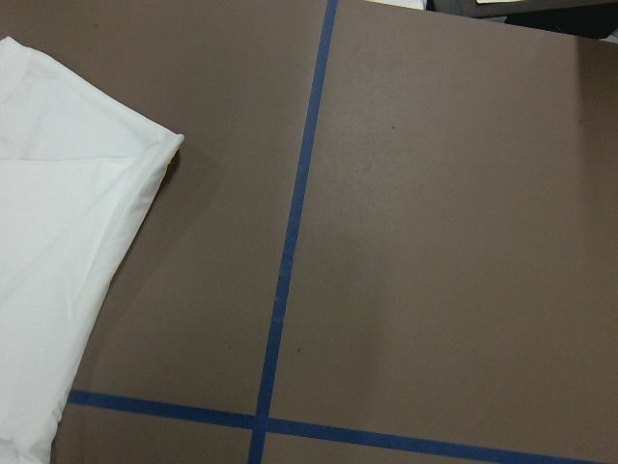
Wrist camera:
the point at (194, 143) observed depth (m) ... 0.395
the point at (152, 79) observed depth (m) ... 0.409
the point at (68, 439) observed depth (m) ... 0.324
the point at (347, 309) observed depth (m) ... 0.363
the point at (490, 314) observed depth (m) ... 0.370
the point at (583, 161) observed depth (m) ... 0.415
depth at the point at (126, 126) (m) ... 0.393
